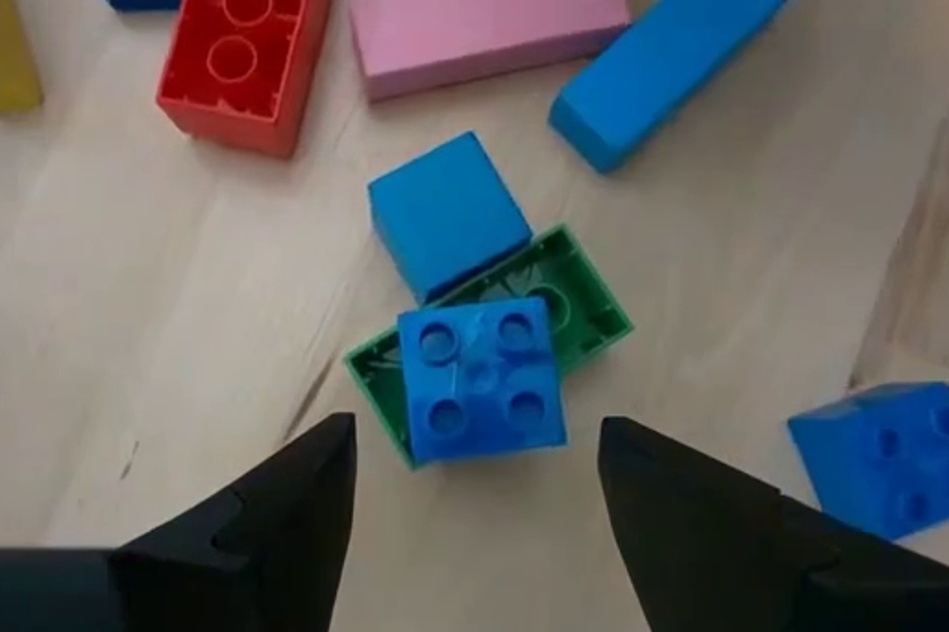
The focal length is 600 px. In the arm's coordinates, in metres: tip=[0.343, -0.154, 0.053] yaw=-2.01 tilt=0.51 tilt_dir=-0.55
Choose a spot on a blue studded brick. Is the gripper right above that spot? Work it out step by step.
Blue studded brick: at (481, 377)
Where the gripper would land: (455, 441)
Error right in the image ≈ 0.005 m
Error up in the image ≈ 0.012 m
Image right, in the arm's axes = (cos(yaw), sin(yaw)) = (cos(-2.01), sin(-2.01)) = (-0.425, -0.905)
Image up, in the arm's axes = (-sin(yaw), cos(yaw)) = (0.905, -0.425)
Move = error right × image right + error up × image up = 0.005 × (-0.425, -0.905) + 0.012 × (0.905, -0.425) = (0.009, -0.010) m
Goal = tip + move = (0.343, -0.154) + (0.009, -0.010) = (0.352, -0.164) m
Length of the move = √(0.009² + (-0.010)²) = 0.013 m
Lined up (within 0.02 m)? 0.013 < 0.02, so yes
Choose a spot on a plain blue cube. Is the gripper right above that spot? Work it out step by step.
Plain blue cube: at (446, 209)
Where the gripper would land: (455, 441)
Error right in the image ≈ 0.000 m
Error up in the image ≈ 0.054 m
Image right, in the arm's axes = (cos(yaw), sin(yaw)) = (cos(-2.01), sin(-2.01)) = (-0.425, -0.905)
Image up, in the arm's axes = (-sin(yaw), cos(yaw)) = (0.905, -0.425)
Move = error right × image right + error up × image up = 0.000 × (-0.425, -0.905) + 0.054 × (0.905, -0.425) = (0.049, -0.023) m
Goal = tip + move = (0.343, -0.154) + (0.049, -0.023) = (0.392, -0.177) m
Length of the move = √(0.049² + (-0.023)²) = 0.054 m
Lined up (within 0.02 m)? 0.054 ≥ 0.02, so no
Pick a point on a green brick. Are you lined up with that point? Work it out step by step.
Green brick: at (598, 303)
Where the gripper would land: (455, 441)
Error right in the image ≈ 0.037 m
Error up in the image ≈ 0.033 m
Image right, in the arm's axes = (cos(yaw), sin(yaw)) = (cos(-2.01), sin(-2.01)) = (-0.425, -0.905)
Image up, in the arm's axes = (-sin(yaw), cos(yaw)) = (0.905, -0.425)
Move = error right × image right + error up × image up = 0.037 × (-0.425, -0.905) + 0.033 × (0.905, -0.425) = (0.014, -0.048) m
Goal = tip + move = (0.343, -0.154) + (0.014, -0.048) = (0.357, -0.202) m
Length of the move = √(0.014² + (-0.048)²) = 0.050 m
Lined up (within 0.02 m)? 0.050 ≥ 0.02, so no
